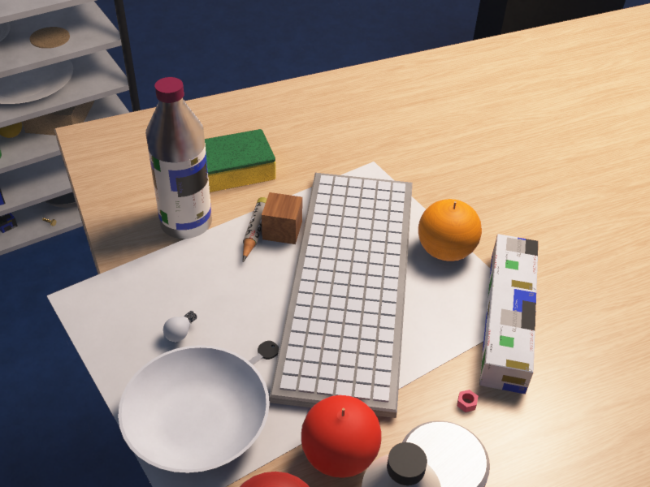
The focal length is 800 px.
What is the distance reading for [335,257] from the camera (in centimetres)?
94.7

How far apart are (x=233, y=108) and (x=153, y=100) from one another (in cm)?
160.8

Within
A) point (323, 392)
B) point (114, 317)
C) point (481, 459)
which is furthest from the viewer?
point (114, 317)

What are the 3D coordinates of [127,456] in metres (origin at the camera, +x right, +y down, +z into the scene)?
(-0.433, 0.468, 1.756)

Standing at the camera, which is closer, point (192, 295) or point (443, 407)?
point (443, 407)

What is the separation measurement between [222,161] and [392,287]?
0.952 feet

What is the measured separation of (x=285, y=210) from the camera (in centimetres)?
96.5

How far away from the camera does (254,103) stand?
1193 mm

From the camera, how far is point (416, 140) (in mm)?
1141

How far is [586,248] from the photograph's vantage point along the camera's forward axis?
3.269ft

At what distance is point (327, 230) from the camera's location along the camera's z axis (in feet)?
3.209

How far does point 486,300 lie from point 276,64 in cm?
210.9

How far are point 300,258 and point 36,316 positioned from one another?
1298 millimetres

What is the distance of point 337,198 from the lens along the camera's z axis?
1021 millimetres

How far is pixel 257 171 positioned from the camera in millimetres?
1049

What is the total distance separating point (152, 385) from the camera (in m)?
0.811

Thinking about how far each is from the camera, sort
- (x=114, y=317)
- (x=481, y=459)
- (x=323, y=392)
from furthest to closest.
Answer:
(x=114, y=317) > (x=323, y=392) > (x=481, y=459)

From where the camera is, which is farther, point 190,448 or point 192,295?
point 192,295

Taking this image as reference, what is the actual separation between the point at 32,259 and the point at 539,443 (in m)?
1.704

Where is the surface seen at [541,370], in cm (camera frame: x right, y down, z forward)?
(23.3, 13.7, 86.2)

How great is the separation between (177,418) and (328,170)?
0.428m

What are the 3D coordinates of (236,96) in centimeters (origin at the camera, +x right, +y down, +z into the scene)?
(-13.3, -22.2, 120.5)
